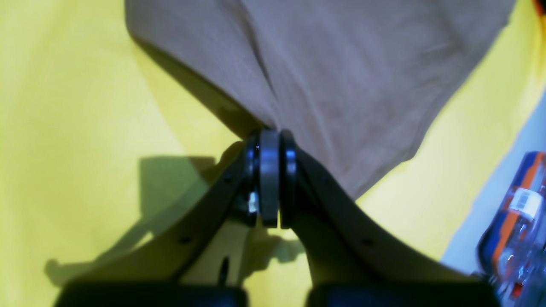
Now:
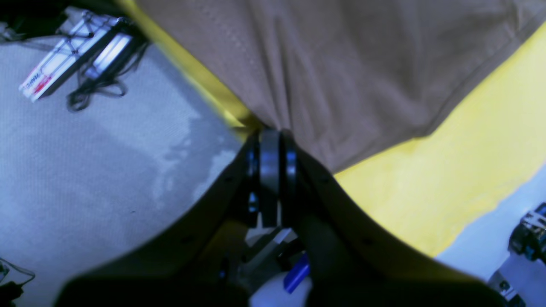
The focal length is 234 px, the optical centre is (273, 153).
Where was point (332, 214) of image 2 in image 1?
on the gripper
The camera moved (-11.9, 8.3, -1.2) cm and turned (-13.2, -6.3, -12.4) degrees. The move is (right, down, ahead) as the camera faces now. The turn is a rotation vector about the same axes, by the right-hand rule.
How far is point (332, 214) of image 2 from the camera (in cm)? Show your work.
Match in image 1: it moves with the camera, so can't triangulate
Depth by eye ≈ 6.6 cm
